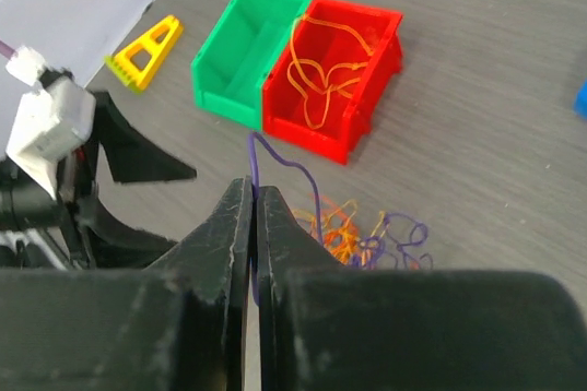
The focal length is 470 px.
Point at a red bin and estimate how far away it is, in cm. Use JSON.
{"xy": [320, 122], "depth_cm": 60.6}
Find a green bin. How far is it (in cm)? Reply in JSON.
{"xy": [246, 40], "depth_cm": 69.5}
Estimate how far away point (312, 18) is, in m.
0.59
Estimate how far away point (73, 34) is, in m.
0.85
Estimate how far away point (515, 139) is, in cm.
50.5
